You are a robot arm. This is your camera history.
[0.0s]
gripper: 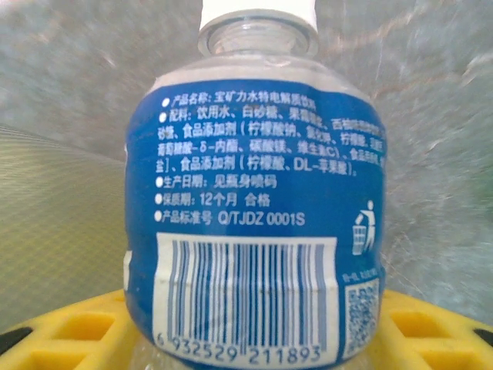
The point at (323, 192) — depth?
0.056 meters
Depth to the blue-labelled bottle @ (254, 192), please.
0.054 meters
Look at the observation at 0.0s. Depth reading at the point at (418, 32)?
0.155 meters
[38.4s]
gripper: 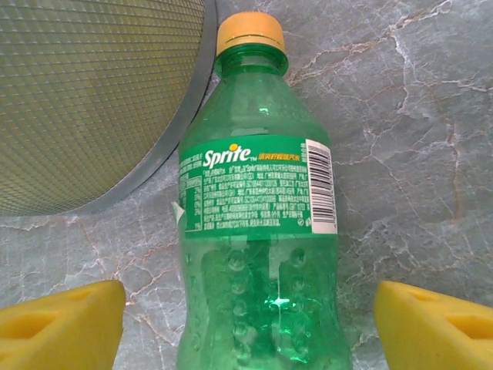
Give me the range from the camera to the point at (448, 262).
0.120 meters
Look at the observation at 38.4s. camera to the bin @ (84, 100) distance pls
0.117 meters
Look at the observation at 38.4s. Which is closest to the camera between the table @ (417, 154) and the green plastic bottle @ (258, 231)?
The green plastic bottle
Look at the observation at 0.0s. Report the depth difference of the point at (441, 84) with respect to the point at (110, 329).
0.084 meters
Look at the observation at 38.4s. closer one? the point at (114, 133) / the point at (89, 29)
The point at (89, 29)
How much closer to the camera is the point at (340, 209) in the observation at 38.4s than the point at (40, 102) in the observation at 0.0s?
0.159 meters
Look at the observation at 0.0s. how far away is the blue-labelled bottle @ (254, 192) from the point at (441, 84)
0.142 meters
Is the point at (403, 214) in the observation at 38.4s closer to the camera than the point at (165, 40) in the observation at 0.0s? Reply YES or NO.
YES
